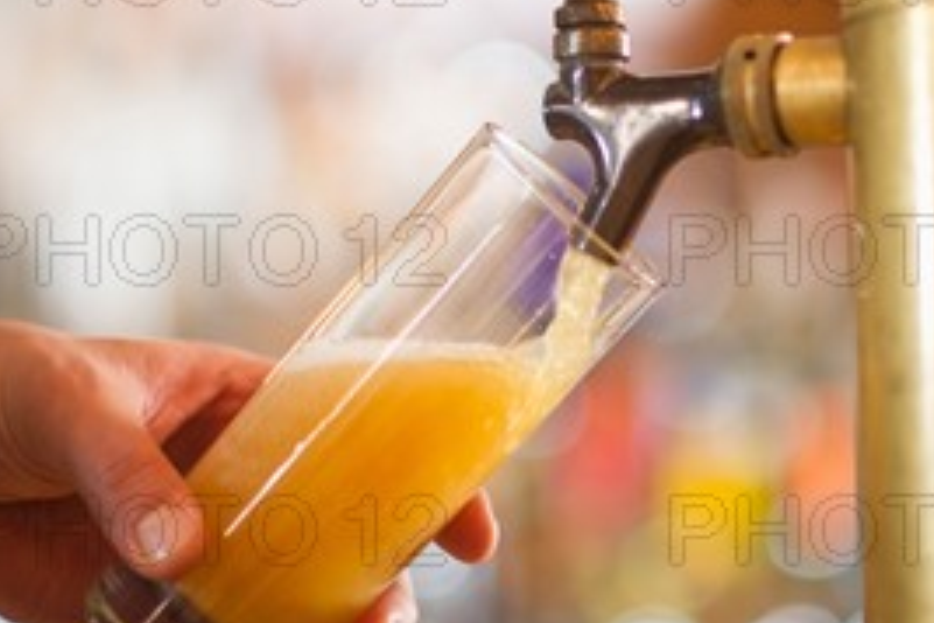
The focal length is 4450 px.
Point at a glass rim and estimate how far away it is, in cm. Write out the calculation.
Location: (561, 201)
Edge pixels: (477, 131), (662, 288)
Size in the image = √((662 - 477)² + (288 - 131)²) = 243 px
Physical size ≈ 7.2 cm
Depth = focal length × physical size / size in the image = 4450 × 7.2 / 243 = 131.9 cm
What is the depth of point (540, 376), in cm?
133.5
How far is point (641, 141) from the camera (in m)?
1.289
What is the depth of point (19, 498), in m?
1.615
